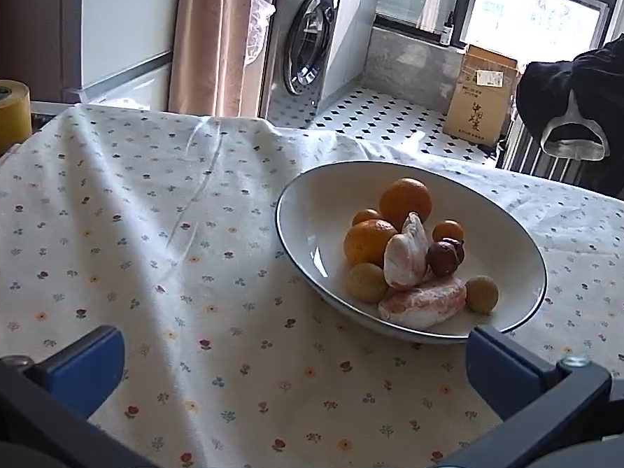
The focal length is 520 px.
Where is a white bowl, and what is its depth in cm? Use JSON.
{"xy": [316, 208], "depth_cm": 40.8}
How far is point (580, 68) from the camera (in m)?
1.157
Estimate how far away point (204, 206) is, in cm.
42.4
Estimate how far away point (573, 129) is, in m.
1.163
